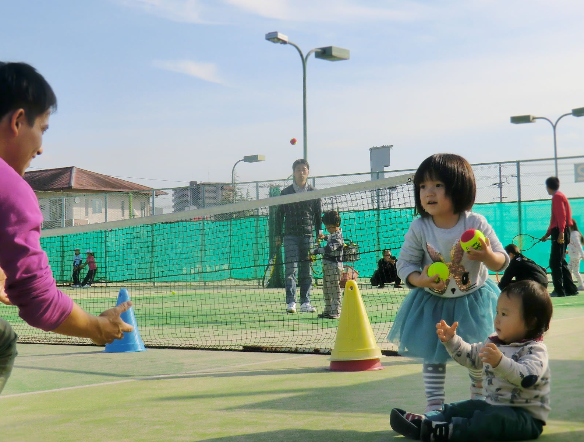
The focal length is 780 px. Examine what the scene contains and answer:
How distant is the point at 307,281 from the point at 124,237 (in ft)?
33.8

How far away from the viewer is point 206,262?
19379 millimetres

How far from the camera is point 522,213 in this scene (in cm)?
1687

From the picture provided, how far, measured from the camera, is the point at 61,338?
8717 millimetres

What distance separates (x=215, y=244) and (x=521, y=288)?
620 inches

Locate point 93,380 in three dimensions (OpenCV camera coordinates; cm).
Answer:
(-135, 108, 531)

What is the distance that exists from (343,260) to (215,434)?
5245 mm

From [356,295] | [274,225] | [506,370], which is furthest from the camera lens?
[274,225]

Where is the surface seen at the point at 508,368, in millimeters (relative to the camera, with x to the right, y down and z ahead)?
(878, 597, 3177)

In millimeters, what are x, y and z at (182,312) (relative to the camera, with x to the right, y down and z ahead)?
(-1652, 1374, 11731)

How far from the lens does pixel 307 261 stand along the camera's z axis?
31.5 ft

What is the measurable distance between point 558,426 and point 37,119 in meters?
2.53

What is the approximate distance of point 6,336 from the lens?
103 inches

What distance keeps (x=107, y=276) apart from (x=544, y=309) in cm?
1811

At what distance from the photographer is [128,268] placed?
19.8 metres

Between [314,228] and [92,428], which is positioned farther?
[314,228]

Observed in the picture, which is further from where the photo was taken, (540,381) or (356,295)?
(356,295)

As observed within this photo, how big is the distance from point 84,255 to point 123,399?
17.5 meters

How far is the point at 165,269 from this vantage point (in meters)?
19.7

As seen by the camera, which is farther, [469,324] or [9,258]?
[469,324]

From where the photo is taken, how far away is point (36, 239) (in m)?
2.29

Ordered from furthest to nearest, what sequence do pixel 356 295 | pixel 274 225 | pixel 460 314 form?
pixel 274 225, pixel 356 295, pixel 460 314

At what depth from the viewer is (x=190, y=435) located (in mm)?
3467
